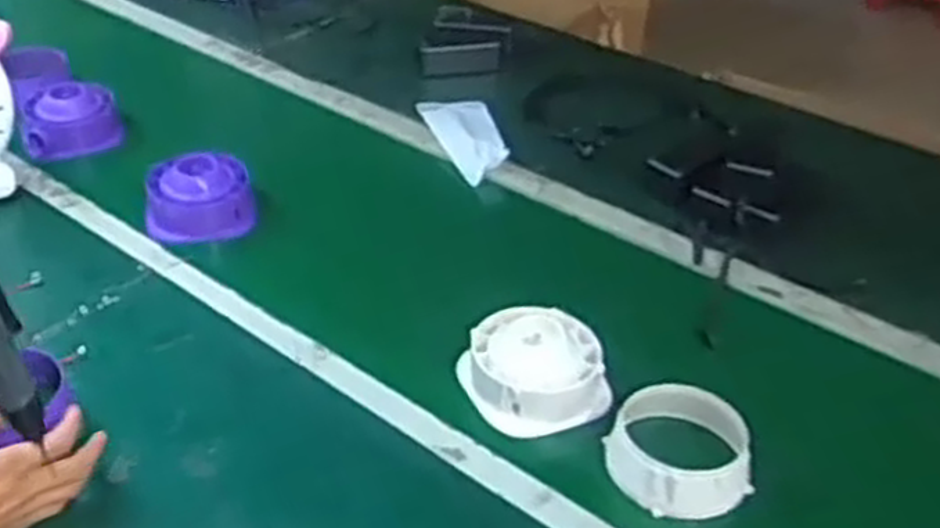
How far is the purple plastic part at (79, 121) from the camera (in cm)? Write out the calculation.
Opposite edges: (19, 126), (125, 126)
Physical size ~ 15.1 cm
Size in pixels = 125 - 19 = 106 px
Focal length ~ 1080 px
Distance from the camera = focal length * physical size / size in pixels = 1080 * 15.1 / 106 = 153.8 cm
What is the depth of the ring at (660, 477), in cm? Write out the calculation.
Opposite edges: (604, 451), (751, 451)
Physical size ~ 13.5 cm
Size in pixels = 751 - 604 = 147 px
Distance from the camera = focal length * physical size / size in pixels = 1080 * 13.5 / 147 = 99.2 cm
